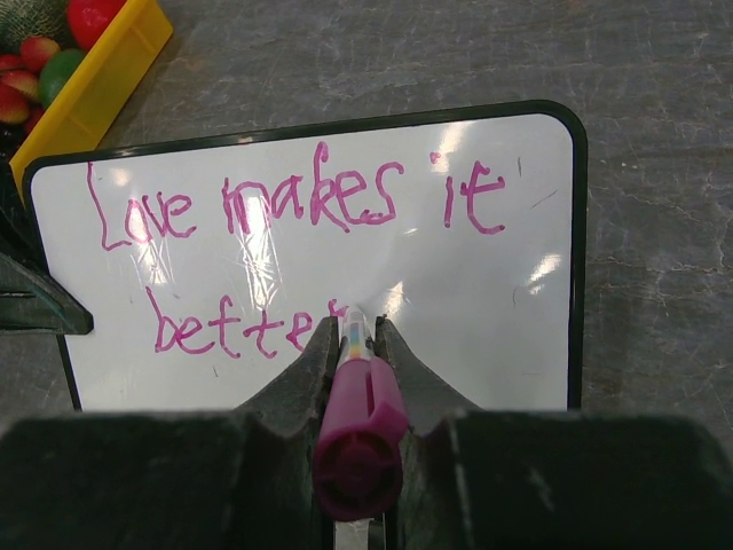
the spot at (231, 144) vs the spot at (354, 497) farther - The spot at (231, 144).
more distant: the spot at (80, 217) or the spot at (662, 453) - The spot at (80, 217).
distance camera to the spot at (165, 130) - 18.4 in.
greater camera distance (the spot at (638, 340), the spot at (305, 283)) - The spot at (638, 340).
